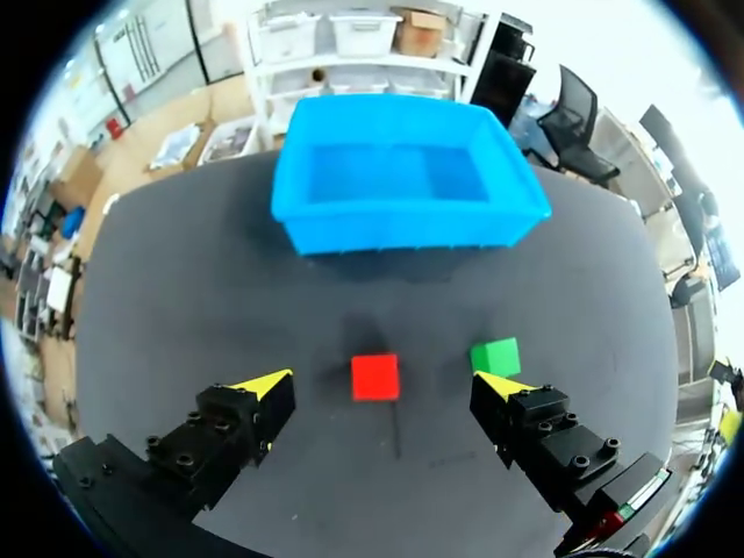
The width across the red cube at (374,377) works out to 0.032 m.
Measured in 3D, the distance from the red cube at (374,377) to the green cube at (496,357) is 0.095 m.
